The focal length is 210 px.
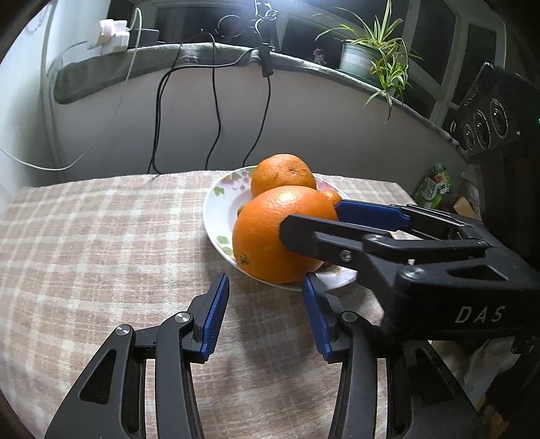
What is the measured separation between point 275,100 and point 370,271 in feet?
1.30

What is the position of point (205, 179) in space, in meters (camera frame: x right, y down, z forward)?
(-0.084, -0.063, 0.273)

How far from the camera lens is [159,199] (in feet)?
0.74

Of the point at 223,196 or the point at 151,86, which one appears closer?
the point at 223,196

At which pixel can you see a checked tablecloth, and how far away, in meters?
[101, 253], 0.155 meters

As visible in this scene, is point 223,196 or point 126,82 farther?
point 126,82

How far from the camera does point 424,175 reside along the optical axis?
2.058ft

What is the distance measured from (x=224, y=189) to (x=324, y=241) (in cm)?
15.8

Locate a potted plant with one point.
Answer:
[364, 57]

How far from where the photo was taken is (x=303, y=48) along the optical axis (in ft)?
2.59

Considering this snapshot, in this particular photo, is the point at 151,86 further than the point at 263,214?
Yes

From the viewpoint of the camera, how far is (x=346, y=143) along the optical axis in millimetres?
467

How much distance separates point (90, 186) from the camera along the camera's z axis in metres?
0.21

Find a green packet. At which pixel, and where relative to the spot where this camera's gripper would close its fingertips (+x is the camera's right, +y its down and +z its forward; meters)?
[435, 186], offset (0.638, -0.180, 0.452)

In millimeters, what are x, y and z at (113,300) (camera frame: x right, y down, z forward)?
(-127, 63, 130)

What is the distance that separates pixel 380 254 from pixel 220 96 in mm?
385

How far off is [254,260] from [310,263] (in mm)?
33

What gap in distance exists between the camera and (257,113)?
372 mm

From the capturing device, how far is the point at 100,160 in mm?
327

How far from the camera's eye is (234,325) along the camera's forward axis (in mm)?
144
